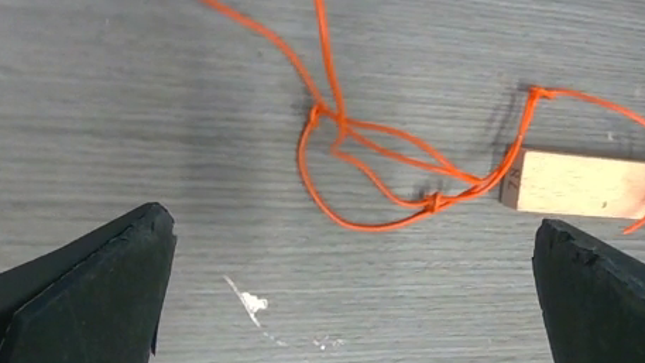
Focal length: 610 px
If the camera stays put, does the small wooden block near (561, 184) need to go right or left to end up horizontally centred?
left
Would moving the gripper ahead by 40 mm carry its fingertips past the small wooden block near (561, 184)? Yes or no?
No.
